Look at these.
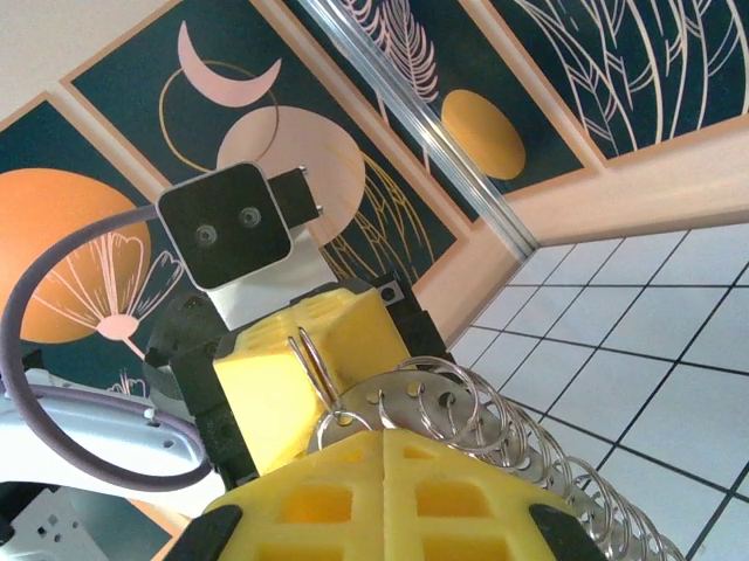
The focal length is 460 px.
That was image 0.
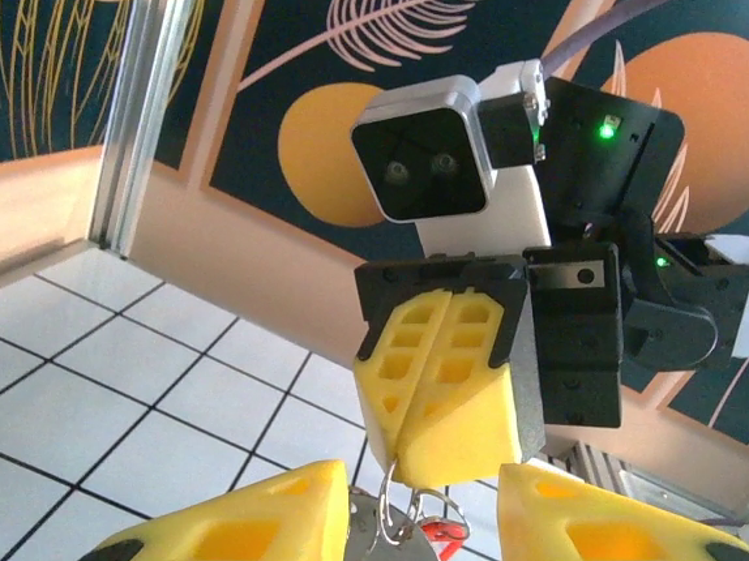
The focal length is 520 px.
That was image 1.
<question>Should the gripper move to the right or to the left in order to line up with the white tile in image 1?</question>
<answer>left</answer>
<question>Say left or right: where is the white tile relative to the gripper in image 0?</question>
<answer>right</answer>
